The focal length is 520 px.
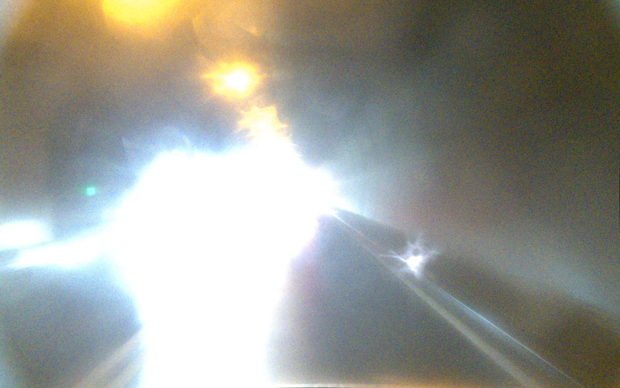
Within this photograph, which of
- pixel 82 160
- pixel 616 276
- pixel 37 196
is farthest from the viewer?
pixel 82 160

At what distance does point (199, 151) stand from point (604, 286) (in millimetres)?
31937

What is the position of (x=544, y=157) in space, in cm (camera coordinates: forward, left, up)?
(792, -349, 49)

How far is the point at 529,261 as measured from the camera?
7.96 metres

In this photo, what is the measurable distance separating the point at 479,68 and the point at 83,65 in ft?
34.5

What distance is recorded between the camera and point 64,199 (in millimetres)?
14916

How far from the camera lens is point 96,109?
21.8 meters

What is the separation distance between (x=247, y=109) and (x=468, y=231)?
14594 millimetres

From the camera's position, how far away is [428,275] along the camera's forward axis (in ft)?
28.4

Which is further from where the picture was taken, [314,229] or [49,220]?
[314,229]

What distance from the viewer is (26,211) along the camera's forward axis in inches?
495

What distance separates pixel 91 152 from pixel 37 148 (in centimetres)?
1023

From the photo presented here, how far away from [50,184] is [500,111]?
1152cm

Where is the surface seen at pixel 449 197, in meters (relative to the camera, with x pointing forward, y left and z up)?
(12.64, -3.26, -0.15)

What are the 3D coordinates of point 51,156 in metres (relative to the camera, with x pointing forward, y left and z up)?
(14.32, 7.25, 0.91)

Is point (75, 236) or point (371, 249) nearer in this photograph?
point (371, 249)

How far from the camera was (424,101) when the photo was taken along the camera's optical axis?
14087 millimetres

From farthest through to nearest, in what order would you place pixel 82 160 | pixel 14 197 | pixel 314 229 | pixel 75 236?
pixel 314 229, pixel 82 160, pixel 75 236, pixel 14 197

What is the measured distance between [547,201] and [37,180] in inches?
482

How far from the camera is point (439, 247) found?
1247cm

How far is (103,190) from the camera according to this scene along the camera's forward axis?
80.1 ft

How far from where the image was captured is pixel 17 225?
12.4m
